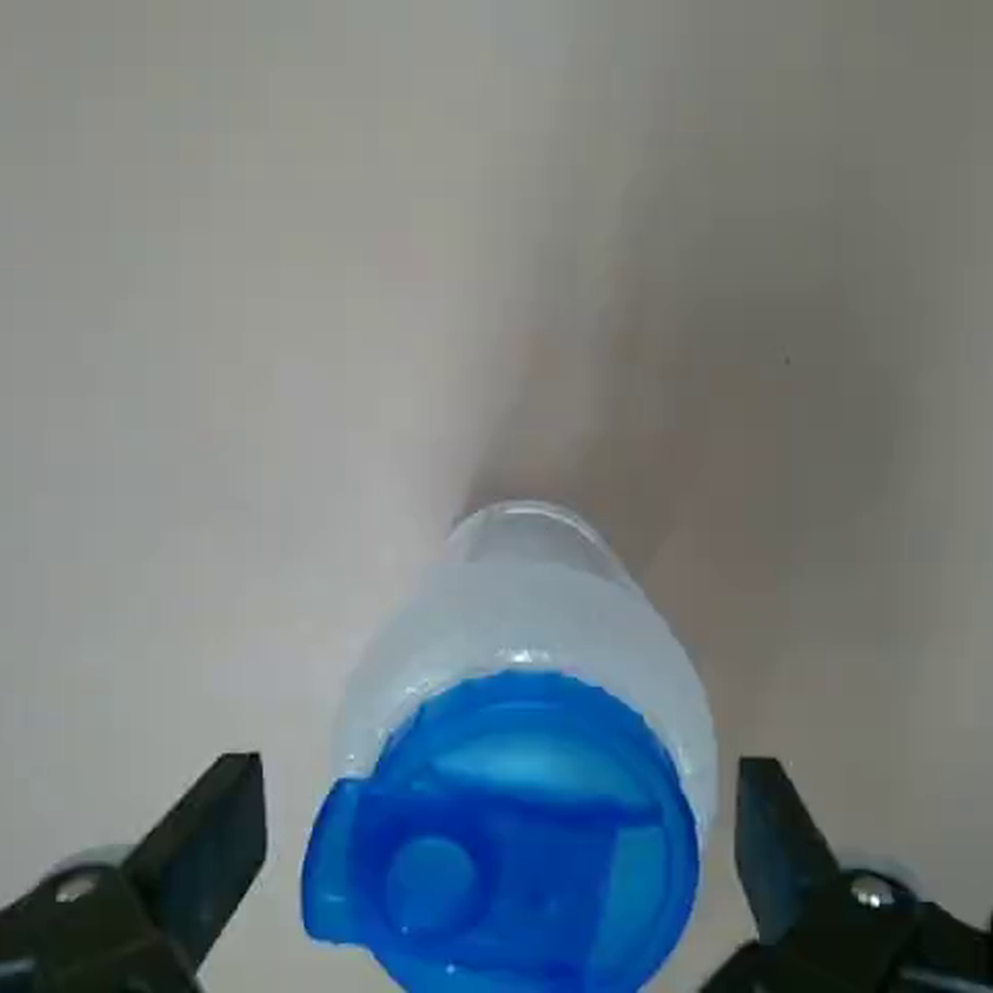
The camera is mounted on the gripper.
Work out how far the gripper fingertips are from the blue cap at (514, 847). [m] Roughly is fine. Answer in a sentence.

That's about 0.02 m.

